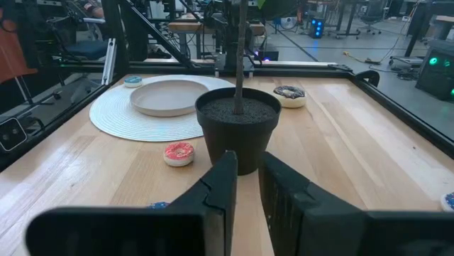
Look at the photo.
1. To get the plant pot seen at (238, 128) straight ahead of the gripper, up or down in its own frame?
Down.
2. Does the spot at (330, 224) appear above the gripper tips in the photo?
No.
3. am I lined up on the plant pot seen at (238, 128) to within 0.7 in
No.
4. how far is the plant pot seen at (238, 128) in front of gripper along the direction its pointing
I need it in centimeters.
About 16.6 cm.
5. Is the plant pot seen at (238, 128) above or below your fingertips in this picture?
Above.
